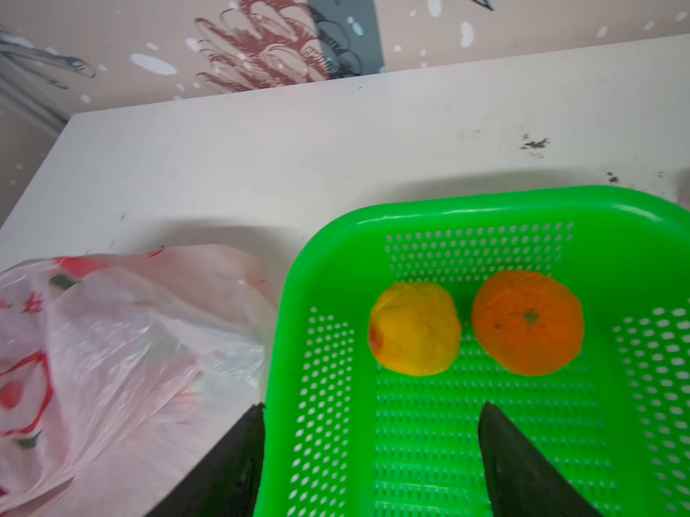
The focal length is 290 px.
- I need the width of the yellow citrus at (x=414, y=328).
- 6.7 cm
- How far from the yellow citrus at (x=414, y=328) is the orange citrus at (x=527, y=322)?
- 7.2 cm
- In this picture, how far from the camera is the orange citrus at (x=527, y=322)?
- 18.7 cm
